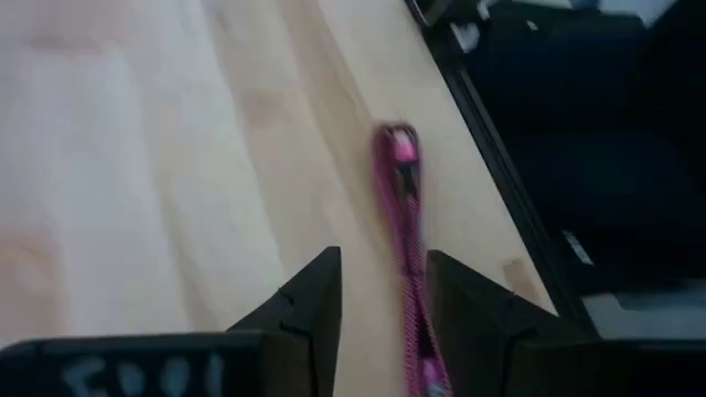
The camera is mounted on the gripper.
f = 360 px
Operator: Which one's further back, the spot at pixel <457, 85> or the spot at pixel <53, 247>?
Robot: spot at pixel <457, 85>
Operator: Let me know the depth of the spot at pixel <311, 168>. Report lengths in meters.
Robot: 0.199
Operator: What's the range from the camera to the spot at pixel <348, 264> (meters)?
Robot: 0.187
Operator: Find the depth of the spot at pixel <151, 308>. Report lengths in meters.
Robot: 0.158
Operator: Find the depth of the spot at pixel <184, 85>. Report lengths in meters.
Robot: 0.196
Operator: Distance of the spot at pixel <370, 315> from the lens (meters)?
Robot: 0.181
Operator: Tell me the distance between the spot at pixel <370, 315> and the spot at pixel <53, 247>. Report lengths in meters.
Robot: 0.147
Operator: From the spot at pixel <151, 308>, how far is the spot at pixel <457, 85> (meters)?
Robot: 0.223
